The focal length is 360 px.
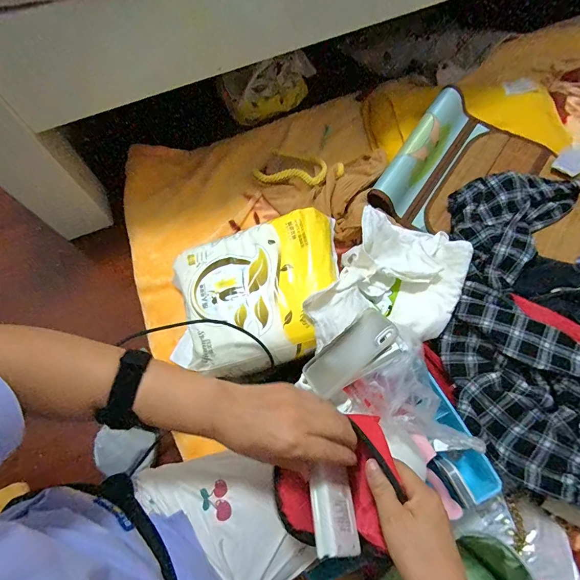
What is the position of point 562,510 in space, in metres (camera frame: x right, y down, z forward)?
(0.428, 0.345, 0.565)

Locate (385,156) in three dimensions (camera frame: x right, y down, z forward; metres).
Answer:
(0.208, -0.289, 0.780)

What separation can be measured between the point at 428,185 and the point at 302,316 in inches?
17.53

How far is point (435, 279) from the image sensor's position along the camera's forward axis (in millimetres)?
660

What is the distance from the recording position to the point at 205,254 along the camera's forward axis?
0.631 m

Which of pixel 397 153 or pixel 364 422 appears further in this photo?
pixel 397 153

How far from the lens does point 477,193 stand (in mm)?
719

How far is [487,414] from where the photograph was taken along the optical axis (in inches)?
21.93

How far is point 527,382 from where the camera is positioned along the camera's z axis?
0.561 metres

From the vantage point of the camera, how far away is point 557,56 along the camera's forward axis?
0.952 m

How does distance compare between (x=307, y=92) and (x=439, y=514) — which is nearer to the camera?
(x=439, y=514)

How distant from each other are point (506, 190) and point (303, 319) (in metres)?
0.498

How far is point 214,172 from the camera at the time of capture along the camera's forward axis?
0.873 m

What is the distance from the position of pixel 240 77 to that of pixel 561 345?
84.2cm

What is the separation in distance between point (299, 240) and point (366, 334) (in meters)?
0.187

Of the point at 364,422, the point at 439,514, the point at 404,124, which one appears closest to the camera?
the point at 439,514

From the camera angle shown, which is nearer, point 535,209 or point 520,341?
point 520,341

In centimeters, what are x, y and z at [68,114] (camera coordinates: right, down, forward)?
(-39.0, -30.9, 63.3)

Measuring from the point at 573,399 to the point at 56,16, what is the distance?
0.937 m

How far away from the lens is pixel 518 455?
1.772ft

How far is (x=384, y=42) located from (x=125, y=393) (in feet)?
3.504

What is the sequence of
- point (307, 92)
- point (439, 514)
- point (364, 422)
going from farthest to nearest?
point (307, 92) > point (364, 422) > point (439, 514)

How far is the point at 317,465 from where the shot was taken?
1.227ft
